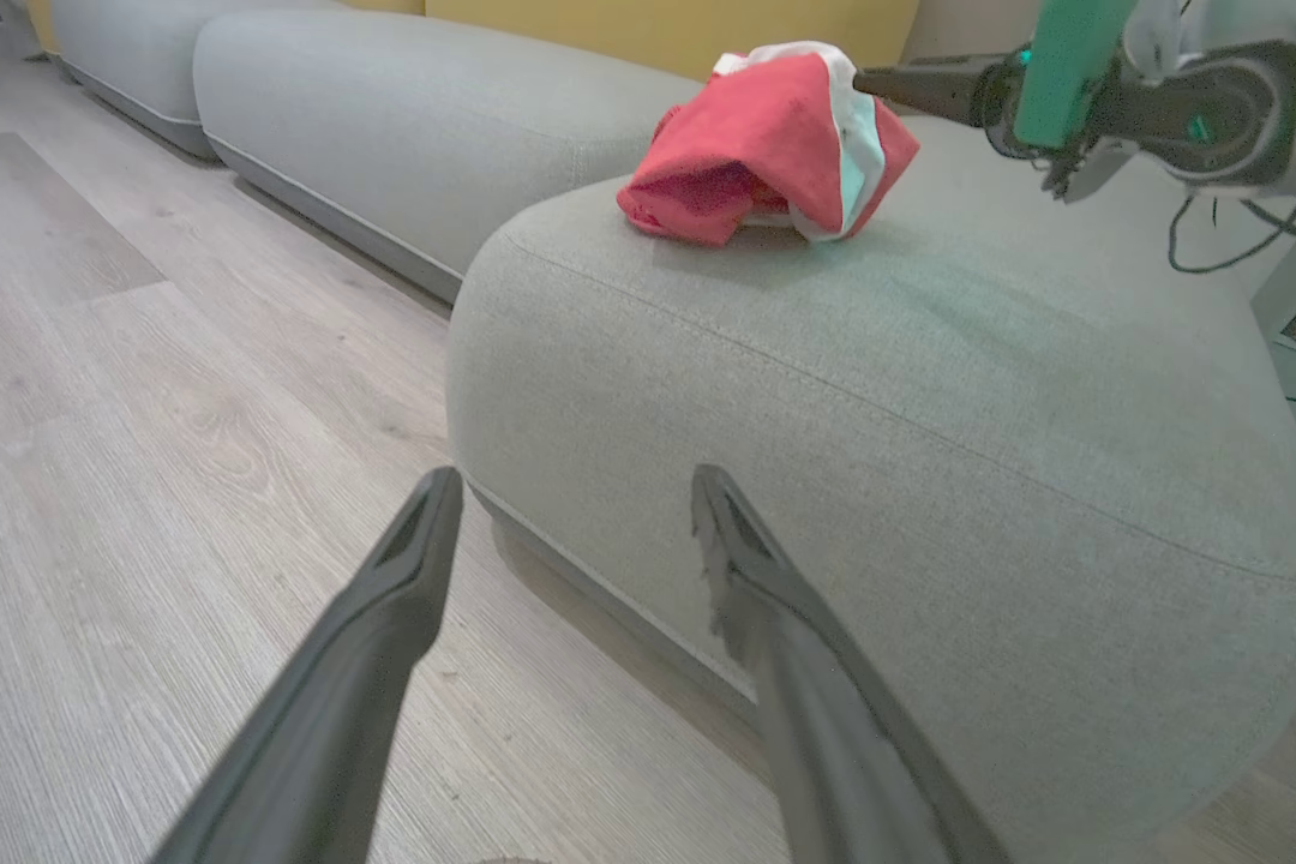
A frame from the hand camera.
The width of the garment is 13.7 centimeters.
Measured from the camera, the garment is 34.6 centimeters away.
